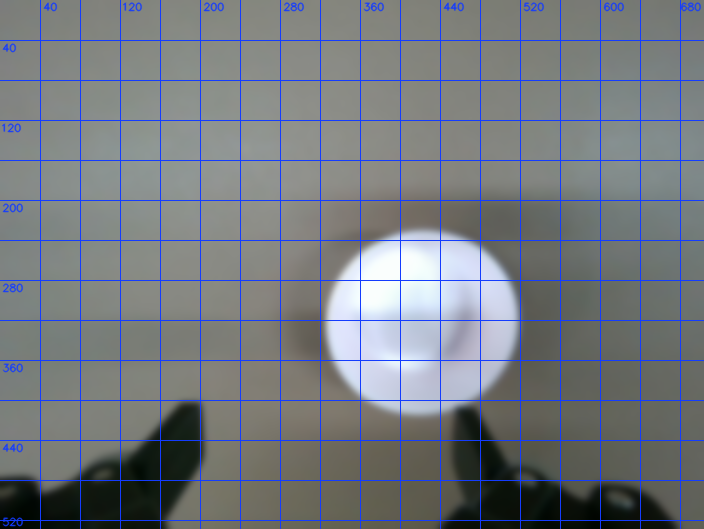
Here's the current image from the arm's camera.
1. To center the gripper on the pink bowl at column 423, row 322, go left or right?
Right.
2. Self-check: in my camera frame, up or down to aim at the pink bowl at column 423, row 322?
Up.
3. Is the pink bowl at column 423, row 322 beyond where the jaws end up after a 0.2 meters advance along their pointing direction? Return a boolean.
False
